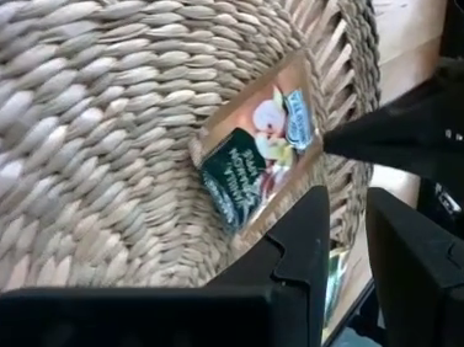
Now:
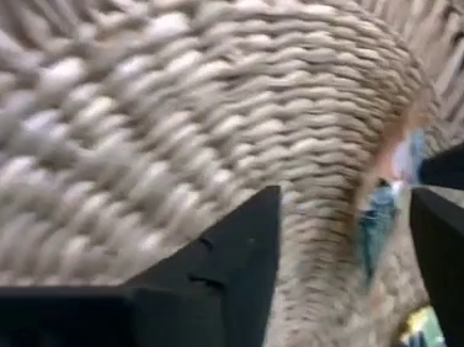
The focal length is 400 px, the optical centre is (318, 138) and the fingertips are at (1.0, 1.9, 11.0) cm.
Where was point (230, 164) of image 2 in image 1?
[101, 104]
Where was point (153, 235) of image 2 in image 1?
[14, 163]
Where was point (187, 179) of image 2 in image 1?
[53, 112]
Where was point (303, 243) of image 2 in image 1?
[177, 189]
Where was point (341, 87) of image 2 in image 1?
[220, 46]
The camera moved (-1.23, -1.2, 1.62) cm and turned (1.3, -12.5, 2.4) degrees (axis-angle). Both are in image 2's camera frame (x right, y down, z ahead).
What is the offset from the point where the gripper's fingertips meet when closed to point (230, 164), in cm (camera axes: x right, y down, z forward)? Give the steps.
Same point in image 1: (101, 104)
Lens distortion: small
Without the rotation = (101, 104) rotated by (-1.3, 12.5, -2.4) degrees = (203, 122)
Shift in y = 122 - 164 = -42 px
Pixels from centre = 122 - 138 = -16 px
Depth = (focal length * move down - pixels from centre * move ahead) / shift = (400 * (-1.2) - (-16) * 1.62) / (-42) = (-480 - (-25.92)) / (-42) = -454.08 / (-42) = 10.8 cm
Right of the camera = (x - centre x) * depth / focal length = (230 - 318) * 10.8 / 400 = -2.4 cm
Down from the camera = (y - centre y) * depth / focal length = (164 - 138) * 10.8 / 400 = 0.7 cm
From the fingertips = (right, down, depth) - fingertips = (-2.4, 0.7, 10.8) - (1.0, 1.9, 11.0) = (-3.4, -1.2, -0.2) cm
Would the fingertips close on that exact spot? maybe
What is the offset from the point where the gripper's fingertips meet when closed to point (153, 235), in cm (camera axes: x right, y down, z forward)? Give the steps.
Same point in image 1: (14, 163)
Lens distortion: small
Without the rotation = (14, 163) rotated by (-1.3, 12.5, -2.4) degrees = (135, 178)
Shift in y = 178 - 235 = -57 px
Pixels from centre = 178 - 138 = 40 px
Depth = (focal length * move down - pixels from centre * move ahead) / shift = (400 * (-1.2) - 40 * 1.62) / (-57) = (-480 - 64.8) / (-57) = -544.8 / (-57) = 9.6 cm
Right of the camera = (x - centre x) * depth / focal length = (153 - 318) * 9.6 / 400 = -4.0 cm
Down from the camera = (y - centre y) * depth / focal length = (235 - 138) * 9.6 / 400 = 2.3 cm
From the fingertips = (right, down, depth) - fingertips = (-4.0, 2.3, 9.6) - (1.0, 1.9, 11.0) = (-5.0, 0.4, -1.4) cm
Would the fingertips close on that exact spot? maybe
